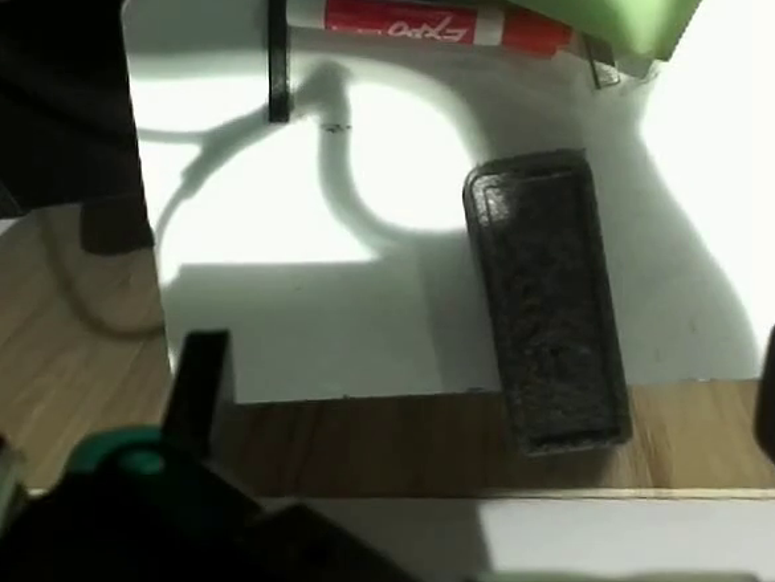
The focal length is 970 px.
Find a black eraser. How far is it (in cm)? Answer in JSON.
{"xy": [547, 302], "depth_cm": 42.6}
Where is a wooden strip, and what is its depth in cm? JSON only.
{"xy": [342, 447], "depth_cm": 73.5}
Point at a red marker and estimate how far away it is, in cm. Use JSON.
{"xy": [408, 20], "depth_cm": 42.1}
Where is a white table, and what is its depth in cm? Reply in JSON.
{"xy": [329, 329], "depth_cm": 46.5}
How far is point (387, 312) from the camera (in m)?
0.457
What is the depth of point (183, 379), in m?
0.137
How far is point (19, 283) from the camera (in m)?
1.132
